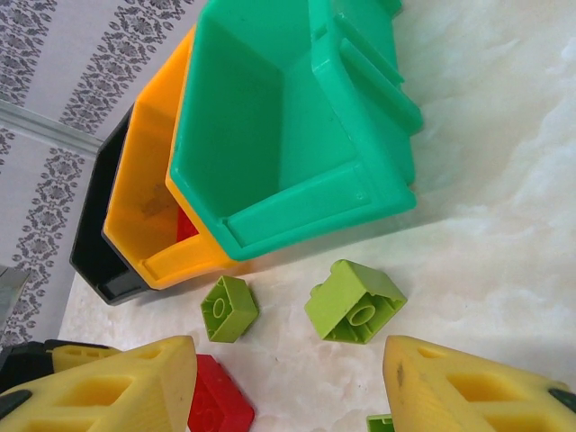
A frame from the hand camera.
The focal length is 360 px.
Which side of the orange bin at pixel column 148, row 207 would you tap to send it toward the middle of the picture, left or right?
Left

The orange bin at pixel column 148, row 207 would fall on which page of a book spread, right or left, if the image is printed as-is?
Left

